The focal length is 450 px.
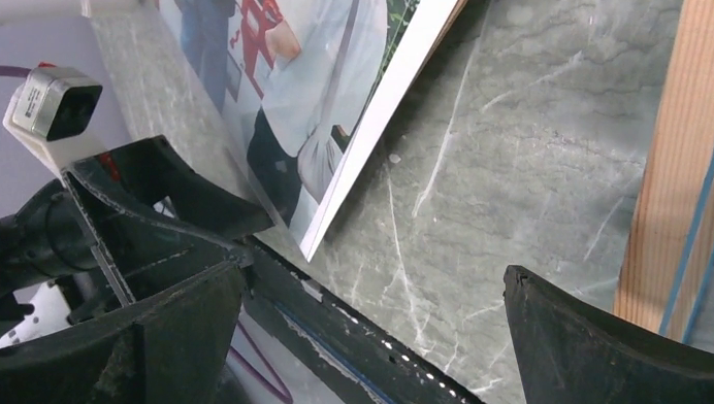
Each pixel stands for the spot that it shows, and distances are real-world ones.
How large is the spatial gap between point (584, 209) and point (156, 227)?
260 mm

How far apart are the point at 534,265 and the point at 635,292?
55 millimetres

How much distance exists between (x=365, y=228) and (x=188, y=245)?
0.398 ft

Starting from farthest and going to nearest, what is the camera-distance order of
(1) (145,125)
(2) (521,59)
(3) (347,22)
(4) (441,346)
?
(1) (145,125) → (4) (441,346) → (3) (347,22) → (2) (521,59)

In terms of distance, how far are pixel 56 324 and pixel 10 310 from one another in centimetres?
10.5

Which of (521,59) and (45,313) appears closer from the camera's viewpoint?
(521,59)

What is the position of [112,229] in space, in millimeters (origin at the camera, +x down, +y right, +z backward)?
(18, -158, -302)

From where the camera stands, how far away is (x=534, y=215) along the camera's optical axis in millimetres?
177

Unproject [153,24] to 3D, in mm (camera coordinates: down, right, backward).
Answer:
(-169, -193, -443)

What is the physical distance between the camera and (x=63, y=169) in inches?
11.36

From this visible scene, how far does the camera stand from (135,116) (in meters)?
0.634

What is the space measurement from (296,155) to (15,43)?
1.789ft

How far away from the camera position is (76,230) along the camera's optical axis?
325 mm

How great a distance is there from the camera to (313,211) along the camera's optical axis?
289 millimetres

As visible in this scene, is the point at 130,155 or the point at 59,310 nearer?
the point at 130,155

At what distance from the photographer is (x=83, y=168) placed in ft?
0.951

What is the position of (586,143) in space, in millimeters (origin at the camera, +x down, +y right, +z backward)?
(-20, 80, -150)

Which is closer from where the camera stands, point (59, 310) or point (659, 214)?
point (659, 214)

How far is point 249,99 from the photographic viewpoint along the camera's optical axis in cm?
30.8

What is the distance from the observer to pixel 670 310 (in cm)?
12.8

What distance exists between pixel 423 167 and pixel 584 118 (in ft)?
0.280

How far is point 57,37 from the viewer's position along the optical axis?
62.9 cm

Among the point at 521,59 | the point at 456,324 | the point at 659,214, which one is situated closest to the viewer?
the point at 659,214
